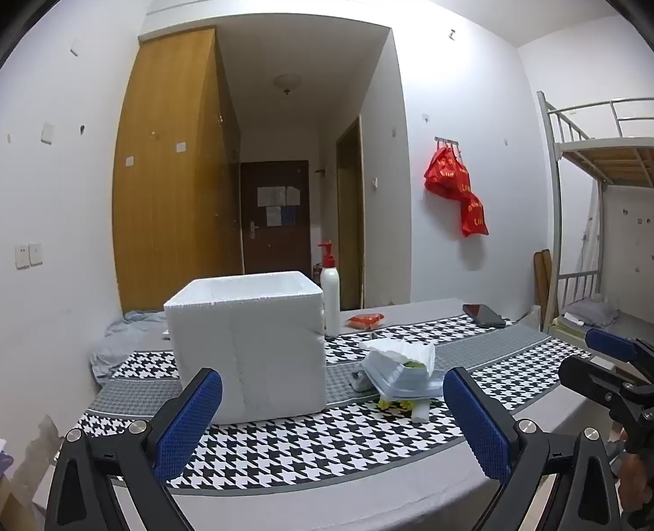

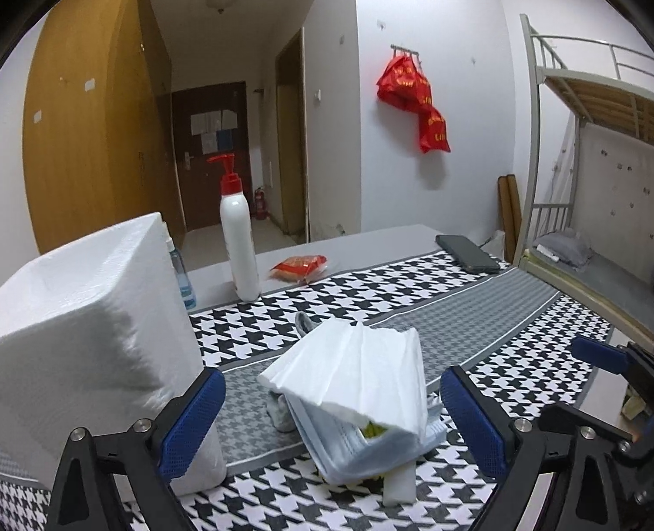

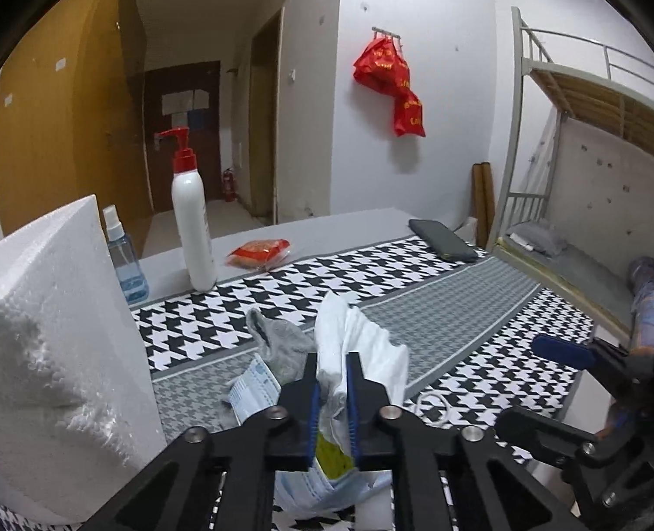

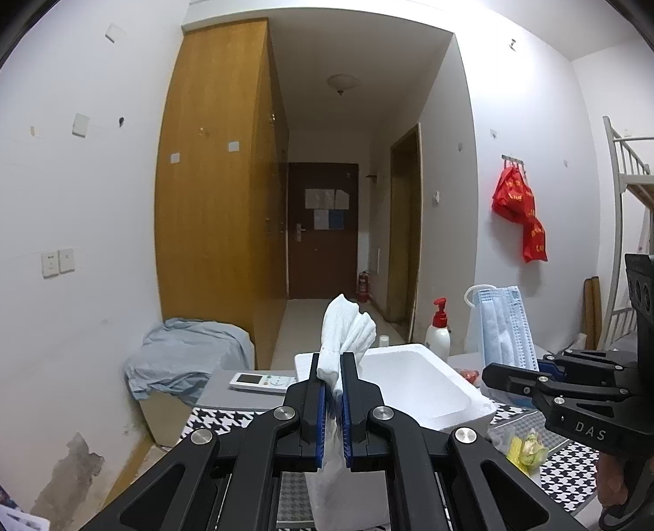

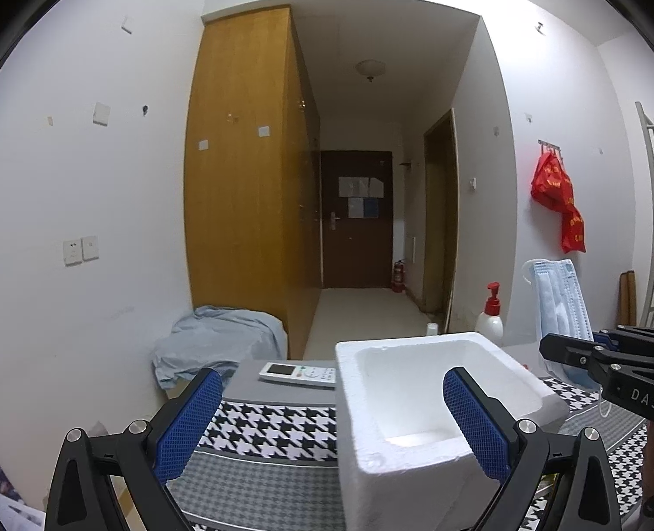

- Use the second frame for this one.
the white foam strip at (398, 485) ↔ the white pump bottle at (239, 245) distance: 0.31 metres.
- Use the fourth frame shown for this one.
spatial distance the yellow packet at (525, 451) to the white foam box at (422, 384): 0.20 metres.
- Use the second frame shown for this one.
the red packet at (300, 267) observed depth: 0.40 metres.
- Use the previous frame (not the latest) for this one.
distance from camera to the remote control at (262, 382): 0.51 metres.
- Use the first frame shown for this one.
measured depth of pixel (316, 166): 4.01 metres.
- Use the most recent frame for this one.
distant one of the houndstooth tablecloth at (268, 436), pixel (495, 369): The houndstooth tablecloth at (268, 436).
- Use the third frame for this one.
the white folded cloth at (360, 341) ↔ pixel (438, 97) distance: 1.89 metres.
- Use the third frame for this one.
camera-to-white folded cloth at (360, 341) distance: 0.15 metres.
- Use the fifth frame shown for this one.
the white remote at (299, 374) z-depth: 0.47 metres.
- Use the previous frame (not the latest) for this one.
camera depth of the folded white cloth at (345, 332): 0.14 metres.
